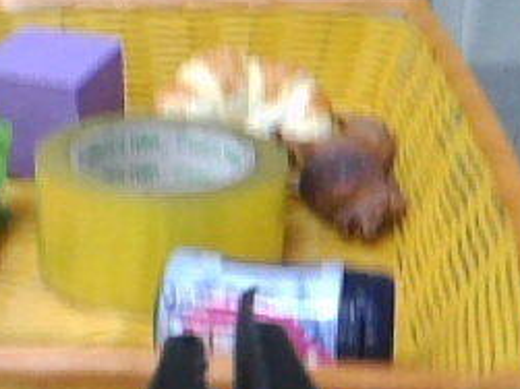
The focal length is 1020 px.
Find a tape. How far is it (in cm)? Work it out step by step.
Location: (121, 197)
Endpoints: (38, 216), (284, 216)
Size in the image = 284 - 38 = 246 px
Physical size ≈ 10.3 cm
Depth = focal length · physical size / size in the image = 1020 · 10.3 / 246 = 42.7 cm
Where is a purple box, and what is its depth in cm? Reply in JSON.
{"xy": [42, 81], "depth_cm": 50.6}
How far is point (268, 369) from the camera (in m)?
0.101
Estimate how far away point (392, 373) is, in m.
0.276
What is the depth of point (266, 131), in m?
0.531
